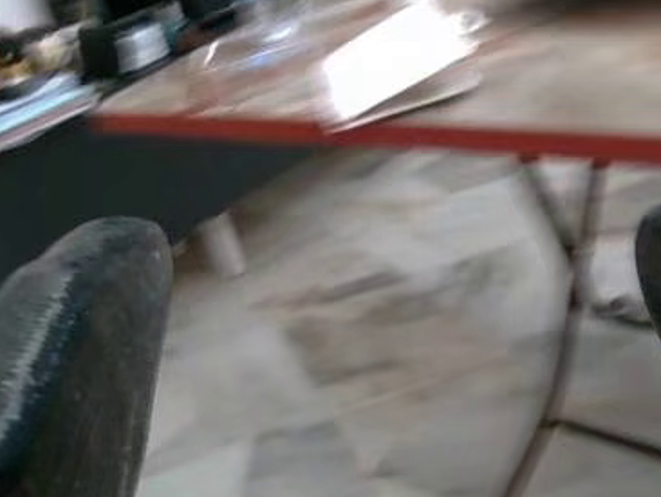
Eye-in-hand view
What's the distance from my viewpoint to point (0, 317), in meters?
0.067 m.

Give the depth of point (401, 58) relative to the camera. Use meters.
0.457 m.

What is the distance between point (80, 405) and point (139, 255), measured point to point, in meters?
0.024 m.

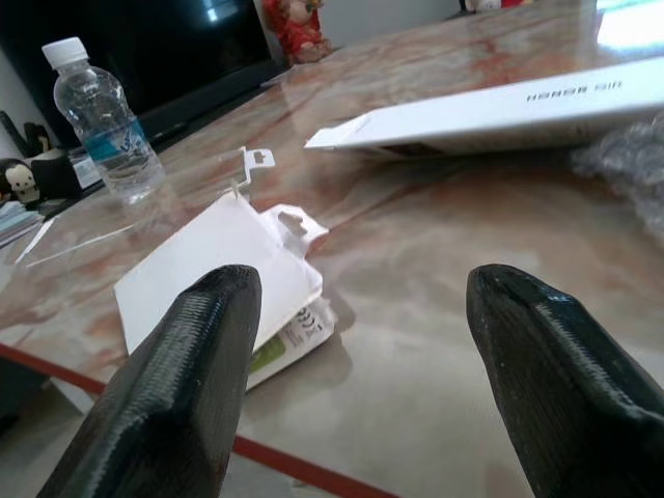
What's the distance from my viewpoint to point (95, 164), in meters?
0.396 m.

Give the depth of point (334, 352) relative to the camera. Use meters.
0.159 m.

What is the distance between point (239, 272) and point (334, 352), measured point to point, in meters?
0.074 m.

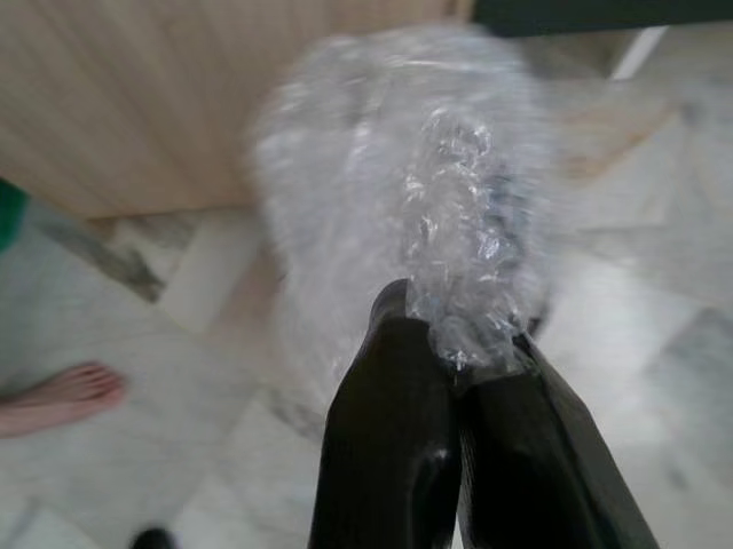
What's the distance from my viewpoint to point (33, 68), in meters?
0.400 m.

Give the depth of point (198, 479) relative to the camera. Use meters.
0.667 m.

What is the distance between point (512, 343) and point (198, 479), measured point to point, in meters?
0.720 m.

